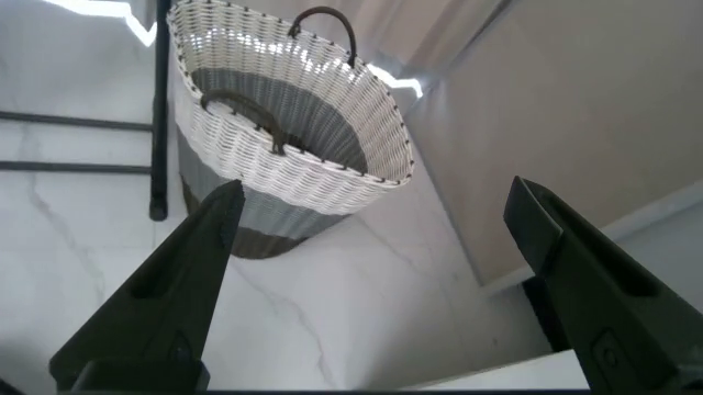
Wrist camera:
Prompt: Not the pixel distance, the real one: how far is the spot at [442, 200] from the spot at [430, 59]?
Response: 70.8 cm

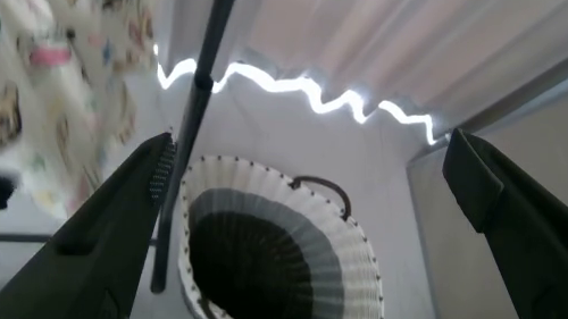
Prompt: Not the pixel distance, the real one: how far is the spot at [428, 284] from the spot at [325, 284]?
Response: 59.8 cm

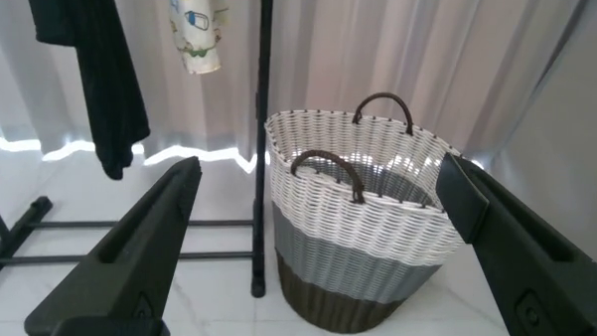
Prompt: Not the pixel distance, the real one: how far is the spot at [223, 138] from the spot at [318, 50]?
Response: 58.0 cm

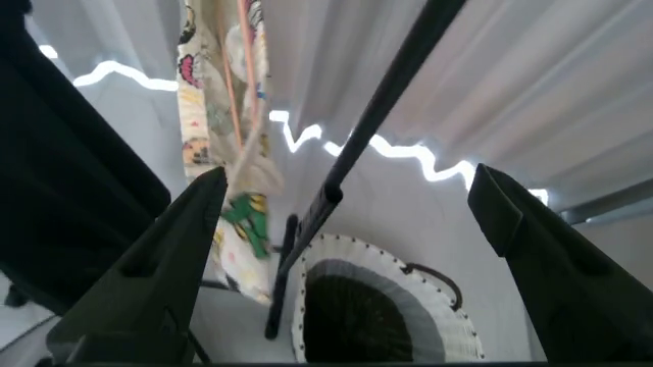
Prompt: Not the pixel distance, the real one: how far is the spot at [393, 201] from the spot at [64, 36]?
Response: 128.7 cm

